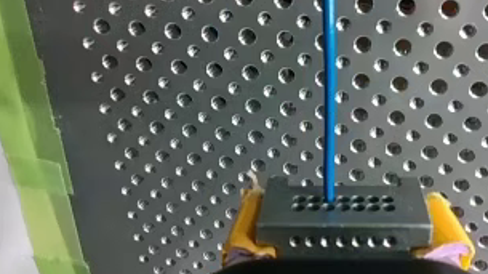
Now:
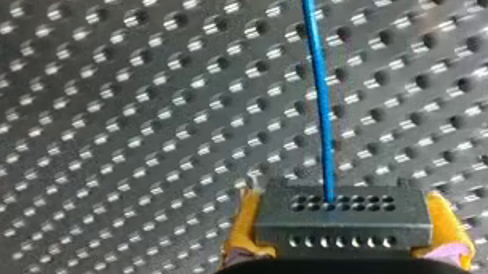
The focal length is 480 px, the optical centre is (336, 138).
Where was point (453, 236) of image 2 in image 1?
on the gripper
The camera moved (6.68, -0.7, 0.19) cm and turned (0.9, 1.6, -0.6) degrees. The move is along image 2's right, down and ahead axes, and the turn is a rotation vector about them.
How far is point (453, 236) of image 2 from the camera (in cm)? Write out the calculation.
Match in image 1: it moves with the camera, so can't triangulate
Estimated depth ≈ 11.6 cm
